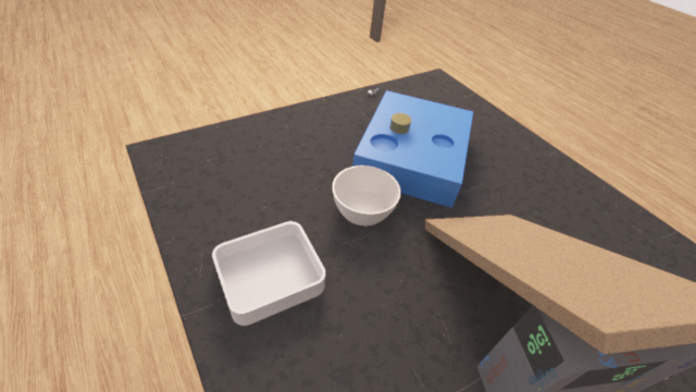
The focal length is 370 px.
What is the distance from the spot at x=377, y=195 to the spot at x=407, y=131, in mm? 101 mm
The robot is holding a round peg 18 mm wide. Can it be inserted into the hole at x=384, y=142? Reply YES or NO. YES
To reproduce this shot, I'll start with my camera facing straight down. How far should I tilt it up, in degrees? 44°
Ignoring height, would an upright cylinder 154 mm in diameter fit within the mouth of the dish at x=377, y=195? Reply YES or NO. NO
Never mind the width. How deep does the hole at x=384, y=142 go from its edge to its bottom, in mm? 7 mm
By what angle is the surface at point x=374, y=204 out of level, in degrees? 0°
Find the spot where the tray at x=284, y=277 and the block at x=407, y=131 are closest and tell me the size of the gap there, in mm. 118 mm
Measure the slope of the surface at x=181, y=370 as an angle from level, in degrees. 0°
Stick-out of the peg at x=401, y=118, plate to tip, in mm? 16 mm
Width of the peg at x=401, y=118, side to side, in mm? 28 mm
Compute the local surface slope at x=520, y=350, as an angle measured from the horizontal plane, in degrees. 90°
